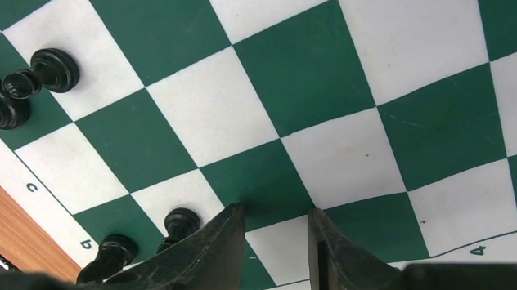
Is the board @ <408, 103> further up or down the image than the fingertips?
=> up
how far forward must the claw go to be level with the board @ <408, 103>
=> roughly 0.5 in
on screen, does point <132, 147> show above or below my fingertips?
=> above
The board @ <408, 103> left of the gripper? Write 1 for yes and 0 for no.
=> 0
